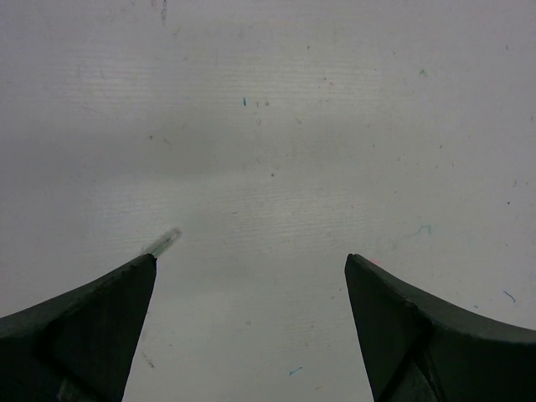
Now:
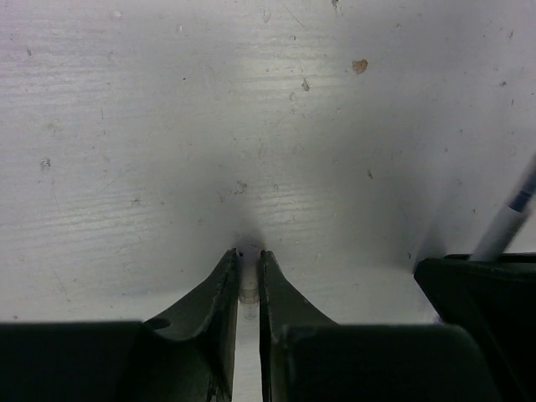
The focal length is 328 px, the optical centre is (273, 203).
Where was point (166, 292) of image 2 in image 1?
[383, 45]
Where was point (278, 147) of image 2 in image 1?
out of view
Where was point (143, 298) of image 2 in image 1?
[372, 47]
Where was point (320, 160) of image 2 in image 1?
out of view
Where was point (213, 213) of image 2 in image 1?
out of view
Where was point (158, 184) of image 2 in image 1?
out of view
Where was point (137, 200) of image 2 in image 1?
out of view
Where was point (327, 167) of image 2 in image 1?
out of view
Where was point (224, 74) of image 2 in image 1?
out of view
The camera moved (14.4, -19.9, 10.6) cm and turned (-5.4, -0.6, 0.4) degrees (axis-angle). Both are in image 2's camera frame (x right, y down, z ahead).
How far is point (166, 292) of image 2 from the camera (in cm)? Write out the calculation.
Same point in image 1: (383, 45)
Lens distortion: small
Without the rotation = (383, 45) rotated by (5.4, 0.6, -0.4) degrees = (391, 3)
Disparity in y = 3 - 292 = -289 px
Pixels from centre = 3 - 203 = -200 px
Depth = (focal length * move down - pixels from centre * move ahead) / disparity = (328 * (-19.9) - (-200) * 10.6) / (-289) = (-6527.2 - (-2120)) / (-289) = -4407.2 / (-289) = 15.2 cm
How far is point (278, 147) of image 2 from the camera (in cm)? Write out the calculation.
Same point in image 1: out of view, so can't triangulate
Depth ≈ 13.7 cm
